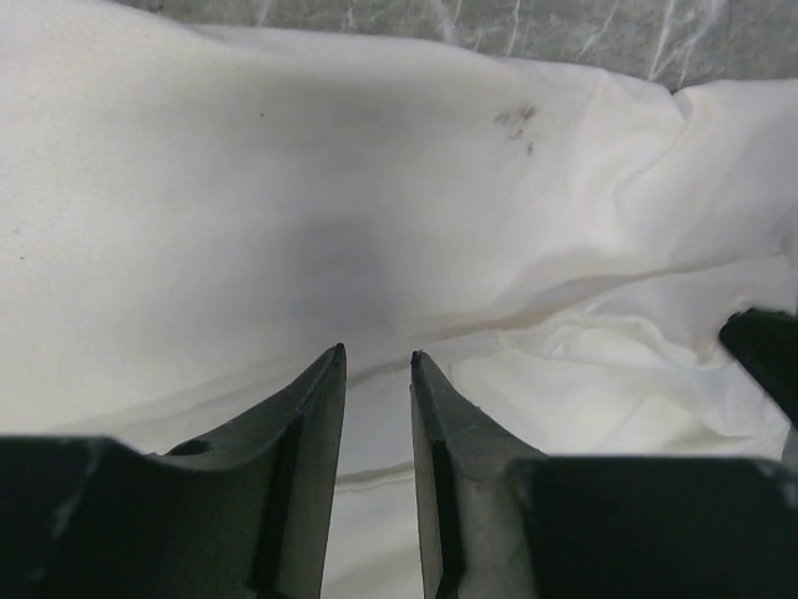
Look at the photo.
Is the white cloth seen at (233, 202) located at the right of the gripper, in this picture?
nope

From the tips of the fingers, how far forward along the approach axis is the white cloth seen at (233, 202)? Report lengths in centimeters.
3.7 cm

